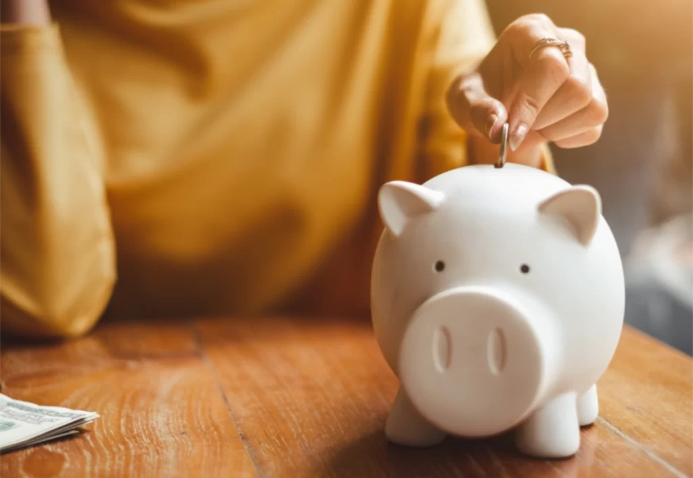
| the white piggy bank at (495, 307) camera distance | 500 millimetres. |
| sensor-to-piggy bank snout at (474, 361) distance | 507 millimetres. |
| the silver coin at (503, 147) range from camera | 564 millimetres. |
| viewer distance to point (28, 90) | 740 millimetres. |
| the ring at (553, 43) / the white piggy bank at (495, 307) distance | 172 millimetres. |
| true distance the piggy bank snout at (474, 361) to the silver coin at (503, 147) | 120 millimetres. |
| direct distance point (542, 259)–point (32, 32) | 403 millimetres. |
